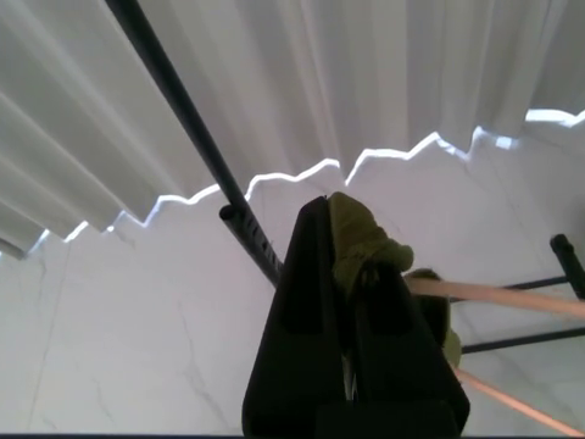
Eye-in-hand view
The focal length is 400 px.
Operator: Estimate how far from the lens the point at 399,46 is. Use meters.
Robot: 1.048 meters
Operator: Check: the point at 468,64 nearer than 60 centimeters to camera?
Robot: No
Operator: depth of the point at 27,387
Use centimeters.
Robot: 131.6 centimeters
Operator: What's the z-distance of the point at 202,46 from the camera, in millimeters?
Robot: 1013 millimeters
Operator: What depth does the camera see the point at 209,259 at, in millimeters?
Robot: 1392 millimeters
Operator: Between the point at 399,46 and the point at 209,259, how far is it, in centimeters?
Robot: 90.8 centimeters
